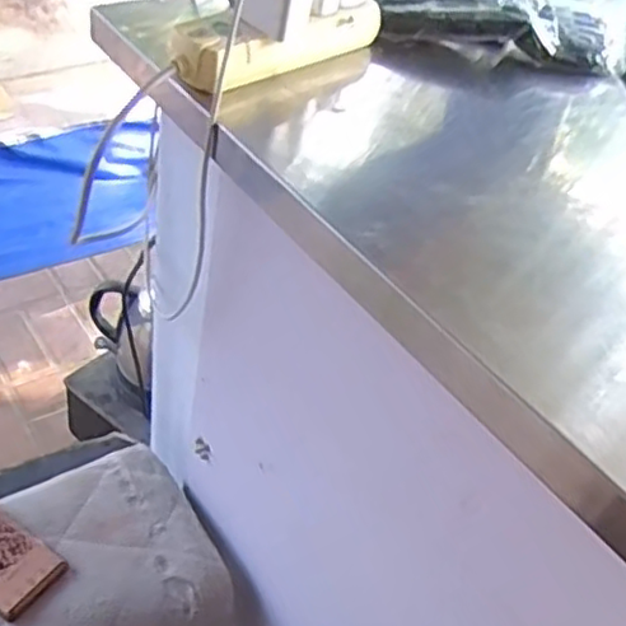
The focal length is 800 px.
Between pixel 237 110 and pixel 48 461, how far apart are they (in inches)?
17.84

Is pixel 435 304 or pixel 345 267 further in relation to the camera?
pixel 345 267

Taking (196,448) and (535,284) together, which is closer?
(535,284)

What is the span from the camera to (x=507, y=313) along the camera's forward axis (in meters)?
0.437

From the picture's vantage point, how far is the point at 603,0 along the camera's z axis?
0.850 meters

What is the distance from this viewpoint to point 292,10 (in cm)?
57.0

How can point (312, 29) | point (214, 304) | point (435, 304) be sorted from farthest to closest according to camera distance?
1. point (214, 304)
2. point (312, 29)
3. point (435, 304)

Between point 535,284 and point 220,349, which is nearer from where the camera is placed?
point 535,284

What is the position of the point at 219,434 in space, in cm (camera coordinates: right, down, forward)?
(-9.2, 11.9, 77.1)

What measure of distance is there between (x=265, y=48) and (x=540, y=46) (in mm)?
241

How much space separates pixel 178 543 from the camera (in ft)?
2.525

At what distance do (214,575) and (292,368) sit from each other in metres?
0.224

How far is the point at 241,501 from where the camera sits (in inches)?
31.14

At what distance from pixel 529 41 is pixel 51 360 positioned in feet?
3.980

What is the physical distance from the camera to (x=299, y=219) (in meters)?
0.596

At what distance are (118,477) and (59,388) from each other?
732mm

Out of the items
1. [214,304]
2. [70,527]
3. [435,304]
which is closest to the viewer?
[435,304]

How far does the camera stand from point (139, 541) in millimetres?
765

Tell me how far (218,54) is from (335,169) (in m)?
0.190

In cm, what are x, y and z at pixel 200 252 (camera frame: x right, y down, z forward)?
(-9.3, -5.0, 65.5)

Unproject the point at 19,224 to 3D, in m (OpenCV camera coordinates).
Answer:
(-0.547, -0.166, 1.458)

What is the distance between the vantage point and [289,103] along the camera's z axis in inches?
24.36

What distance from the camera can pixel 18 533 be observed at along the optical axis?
0.734 meters
